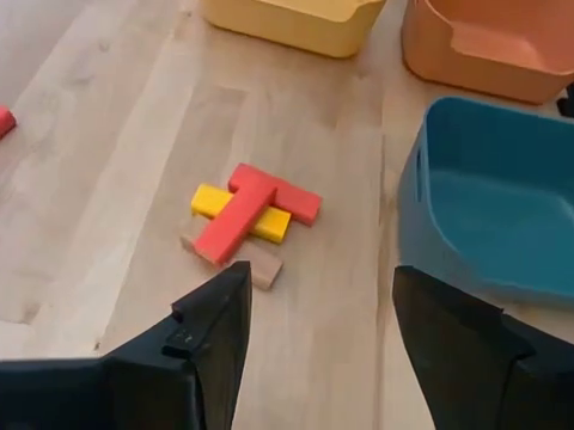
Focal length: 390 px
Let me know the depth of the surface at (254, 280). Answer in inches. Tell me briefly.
About 11.2 inches.
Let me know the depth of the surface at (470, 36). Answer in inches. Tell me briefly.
About 19.1 inches.
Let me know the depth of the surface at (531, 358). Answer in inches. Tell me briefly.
About 2.3 inches.
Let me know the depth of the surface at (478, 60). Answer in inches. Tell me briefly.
About 15.4 inches.
